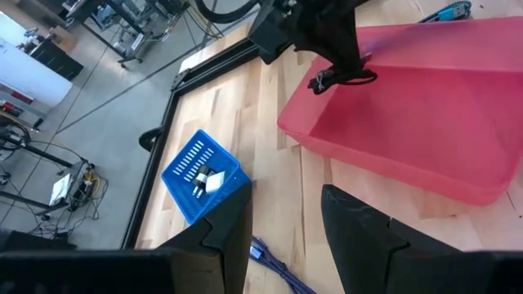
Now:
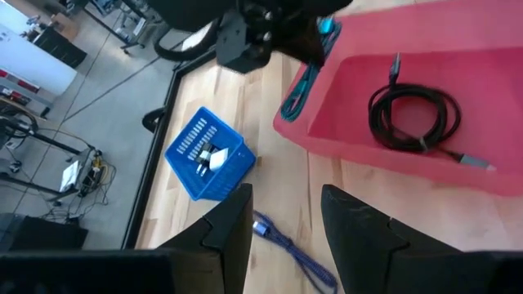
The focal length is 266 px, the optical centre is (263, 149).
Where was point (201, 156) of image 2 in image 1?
[197, 178]
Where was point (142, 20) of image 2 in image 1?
[140, 35]
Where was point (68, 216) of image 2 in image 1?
[56, 231]
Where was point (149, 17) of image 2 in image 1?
[147, 33]
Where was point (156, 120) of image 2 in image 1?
[153, 139]
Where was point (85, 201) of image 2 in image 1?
[75, 215]
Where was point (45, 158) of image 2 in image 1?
[35, 170]
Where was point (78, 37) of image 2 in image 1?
[75, 49]
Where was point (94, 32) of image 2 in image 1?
[92, 45]
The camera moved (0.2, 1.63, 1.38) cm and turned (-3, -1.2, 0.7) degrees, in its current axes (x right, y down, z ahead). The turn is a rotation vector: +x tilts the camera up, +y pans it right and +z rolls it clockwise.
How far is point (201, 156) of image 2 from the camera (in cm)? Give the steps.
Same point in image 1: (197, 178)
Lens distortion: small
With the camera's turn undone = (197, 178) rotated by (3, 1.2, -0.7) degrees = (203, 165)
Parallax in y = 165 - 156 = 9 px, too small to triangulate
Depth ≈ 44.9 cm
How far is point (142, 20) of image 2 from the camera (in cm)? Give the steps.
Same point in image 1: (140, 35)
Lens distortion: small
With the camera's turn undone = (140, 35) rotated by (3, 1.2, -0.7) degrees = (142, 21)
Parallax in y = 21 - 20 = 1 px, too small to triangulate
Depth ≈ 375.6 cm
